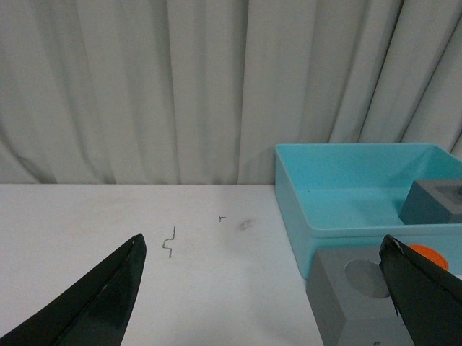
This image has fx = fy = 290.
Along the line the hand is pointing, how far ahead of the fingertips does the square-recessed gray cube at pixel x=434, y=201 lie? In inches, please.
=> Roughly 10.8 inches ahead of the tips.
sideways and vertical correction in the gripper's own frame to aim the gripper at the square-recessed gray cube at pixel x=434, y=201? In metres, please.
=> Move 0.296 metres right and 0.176 metres down.
